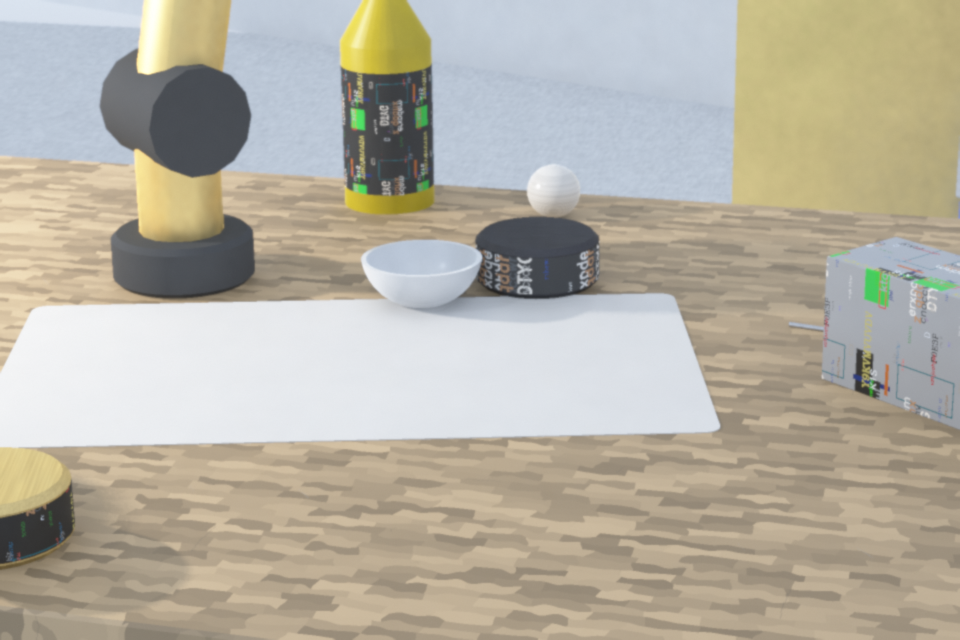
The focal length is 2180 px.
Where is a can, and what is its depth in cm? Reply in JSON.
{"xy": [538, 257], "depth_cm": 145.3}
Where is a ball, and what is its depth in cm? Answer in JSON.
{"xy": [553, 191], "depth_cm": 162.5}
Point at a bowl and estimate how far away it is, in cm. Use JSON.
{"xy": [421, 271], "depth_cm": 149.2}
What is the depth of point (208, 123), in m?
1.45
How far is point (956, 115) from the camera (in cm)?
279.0
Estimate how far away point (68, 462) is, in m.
1.21
